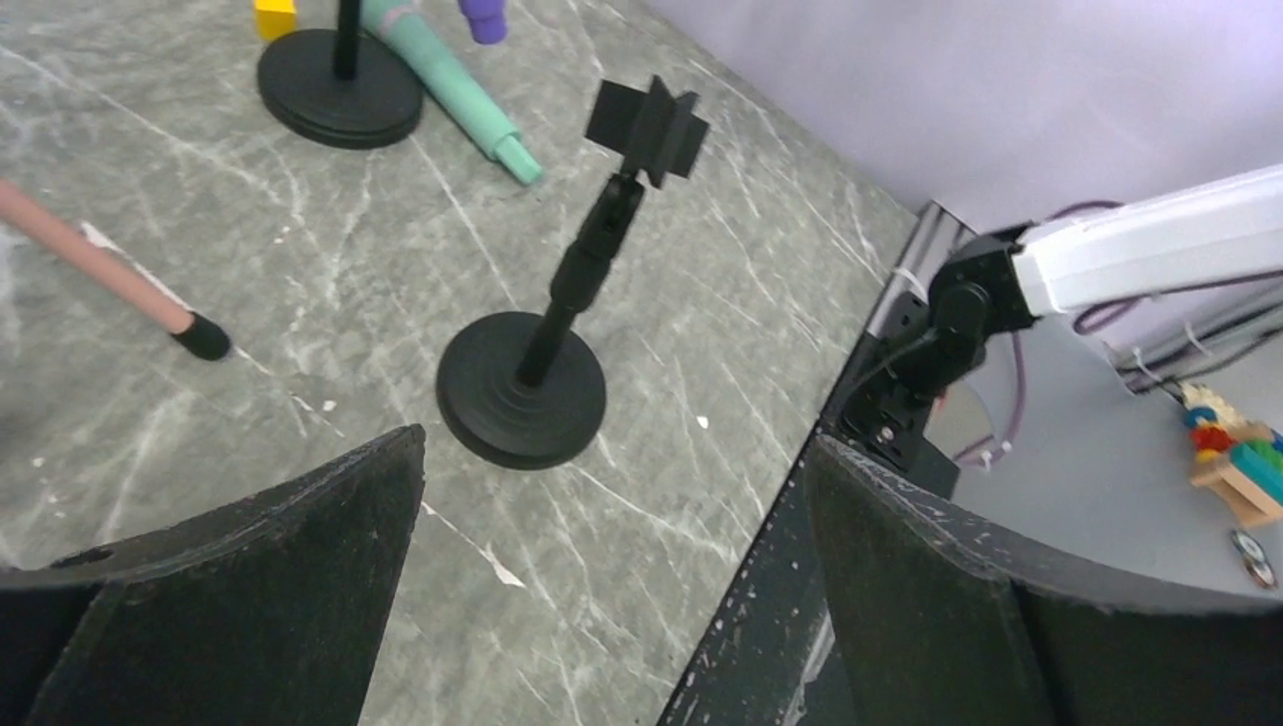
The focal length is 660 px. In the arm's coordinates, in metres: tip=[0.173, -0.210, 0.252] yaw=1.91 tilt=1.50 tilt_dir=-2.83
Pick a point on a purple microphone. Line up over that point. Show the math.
Purple microphone: pixel (492, 34)
Where the gripper would land: (449, 649)
Offset right in the image: about -0.052 m (measured in the arm's xy plane; from this camera angle, the point appears right of the landing spot)
Offset up in the image: about 0.372 m
Image right, in the arm's axes = (cos(yaw), sin(yaw)) = (cos(1.91), sin(1.91)) = (-0.333, 0.943)
Image up, in the arm's axes = (-sin(yaw), cos(yaw)) = (-0.943, -0.333)
Move = offset right * image right + offset up * image up = -0.052 * (-0.333, 0.943) + 0.372 * (-0.943, -0.333) = (-0.333, -0.173) m
Goal = tip + move = (0.173, -0.210) + (-0.333, -0.173) = (-0.160, -0.383) m
Length of the move = sqrt((-0.333)^2 + (-0.173)^2) = 0.375 m
Already lined up (within 0.02 m)? 0.375 >= 0.02, so no
